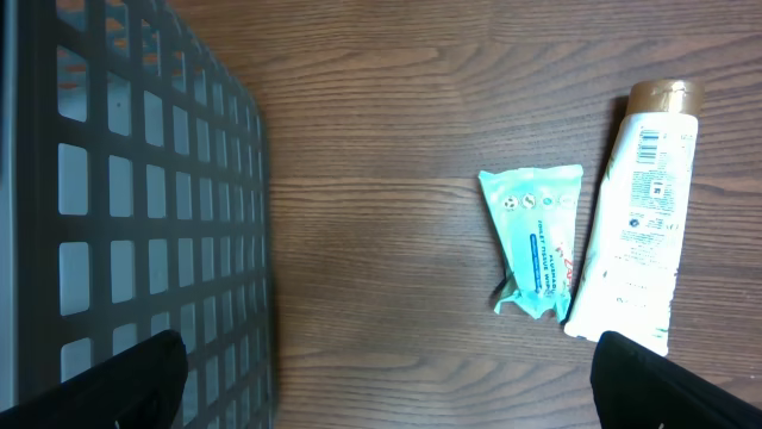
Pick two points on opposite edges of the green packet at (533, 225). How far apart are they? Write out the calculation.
Actual size ≈ 12.5 cm
Edge pixels: (530, 169), (540, 316)
Apparent size = sqrt((540 - 530)^2 + (316 - 169)^2) = 147 px
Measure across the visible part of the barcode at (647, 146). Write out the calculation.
Actual size ≈ 2.5 cm
Edge pixels: (645, 163), (650, 130)
Apparent size = sqrt((650 - 645)^2 + (163 - 130)^2) = 33 px
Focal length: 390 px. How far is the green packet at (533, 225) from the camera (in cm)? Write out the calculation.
Distance = focal length * actual size / apparent size = 390 * 12.5 / 147 = 33.2 cm
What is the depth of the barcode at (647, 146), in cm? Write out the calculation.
Distance = focal length * actual size / apparent size = 390 * 2.5 / 33 = 29.5 cm
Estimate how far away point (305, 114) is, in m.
0.376
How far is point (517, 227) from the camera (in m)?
0.317
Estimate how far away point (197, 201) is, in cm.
23.2
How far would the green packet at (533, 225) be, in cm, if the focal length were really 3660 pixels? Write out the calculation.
Distance = focal length * actual size / apparent size = 3660 * 12.5 / 147 = 311.2 cm
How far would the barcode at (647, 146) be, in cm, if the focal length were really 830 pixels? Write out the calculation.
Distance = focal length * actual size / apparent size = 830 * 2.5 / 33 = 62.9 cm
